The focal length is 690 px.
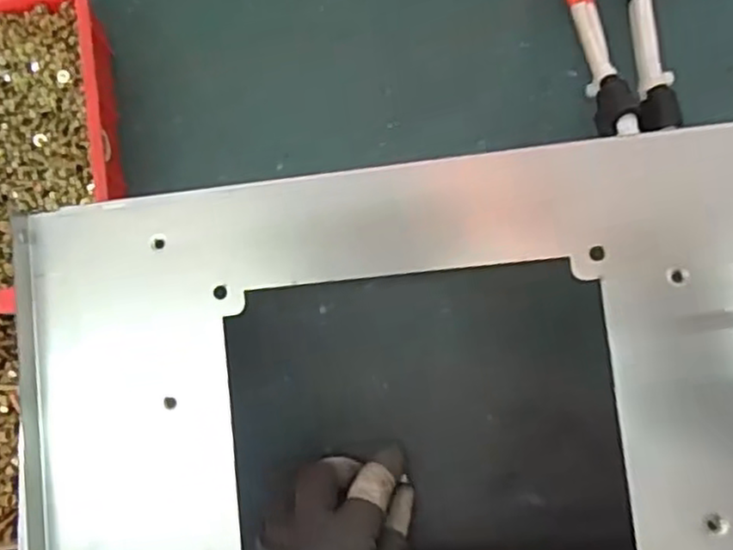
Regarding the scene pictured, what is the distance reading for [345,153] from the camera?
45.4cm

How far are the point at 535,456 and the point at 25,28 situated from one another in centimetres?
39.9

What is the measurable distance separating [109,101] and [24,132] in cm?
5.9

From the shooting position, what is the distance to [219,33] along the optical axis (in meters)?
0.457

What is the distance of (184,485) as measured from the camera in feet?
0.884

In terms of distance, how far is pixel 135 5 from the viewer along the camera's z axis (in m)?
0.454

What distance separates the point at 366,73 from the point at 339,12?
4.5 centimetres

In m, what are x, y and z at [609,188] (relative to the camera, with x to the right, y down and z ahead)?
(0.122, -0.044, 0.398)

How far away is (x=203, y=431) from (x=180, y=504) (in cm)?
3.1

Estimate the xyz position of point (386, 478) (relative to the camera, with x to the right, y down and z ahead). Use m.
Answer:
(0.007, 0.113, 0.383)

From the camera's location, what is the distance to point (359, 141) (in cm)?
45.4

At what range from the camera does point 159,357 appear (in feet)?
0.922

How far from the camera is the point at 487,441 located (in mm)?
422

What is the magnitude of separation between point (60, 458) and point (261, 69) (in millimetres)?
287

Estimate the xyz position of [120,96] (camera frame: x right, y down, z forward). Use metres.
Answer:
(-0.168, -0.119, 0.447)

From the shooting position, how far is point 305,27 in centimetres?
46.1

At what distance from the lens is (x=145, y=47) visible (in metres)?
0.451
